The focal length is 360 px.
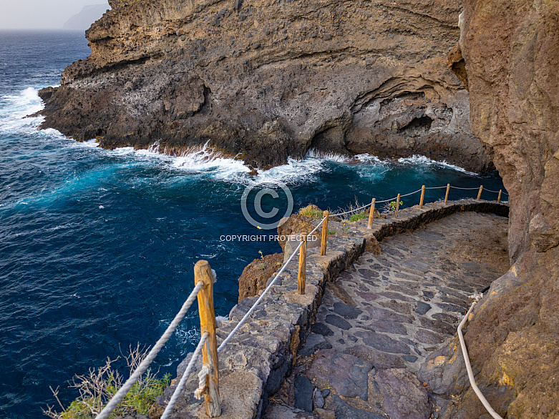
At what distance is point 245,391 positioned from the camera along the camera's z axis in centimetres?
339

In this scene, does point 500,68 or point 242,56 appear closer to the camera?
point 500,68

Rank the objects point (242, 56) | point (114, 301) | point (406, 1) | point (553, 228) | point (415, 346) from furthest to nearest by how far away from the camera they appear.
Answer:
point (242, 56) → point (406, 1) → point (114, 301) → point (415, 346) → point (553, 228)

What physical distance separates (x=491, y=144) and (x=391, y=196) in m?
13.5

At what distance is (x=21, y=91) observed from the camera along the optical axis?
4143 centimetres

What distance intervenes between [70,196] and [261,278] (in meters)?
13.6

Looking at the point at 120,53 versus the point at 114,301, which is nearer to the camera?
the point at 114,301

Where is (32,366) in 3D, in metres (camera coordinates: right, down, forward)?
(-6.28, 3.99, 8.93)

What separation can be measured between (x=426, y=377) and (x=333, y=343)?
1233 millimetres

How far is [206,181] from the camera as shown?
20618mm

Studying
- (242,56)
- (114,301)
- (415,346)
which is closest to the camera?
(415,346)

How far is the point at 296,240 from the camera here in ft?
28.8

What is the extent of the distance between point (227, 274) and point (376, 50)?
17222 millimetres

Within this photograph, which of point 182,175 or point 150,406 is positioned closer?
point 150,406

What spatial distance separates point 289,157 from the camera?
2373 centimetres

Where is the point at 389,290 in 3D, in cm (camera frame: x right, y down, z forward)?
(205, 153, 680)

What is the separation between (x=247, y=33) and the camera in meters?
23.1

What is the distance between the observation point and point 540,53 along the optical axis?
453 centimetres

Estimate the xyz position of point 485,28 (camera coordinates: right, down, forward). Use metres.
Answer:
(3.29, -2.89, 5.84)

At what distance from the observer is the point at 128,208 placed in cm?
1713

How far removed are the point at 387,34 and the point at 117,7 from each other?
19.8 meters

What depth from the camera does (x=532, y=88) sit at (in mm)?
4724

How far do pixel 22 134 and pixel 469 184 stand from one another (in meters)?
32.1
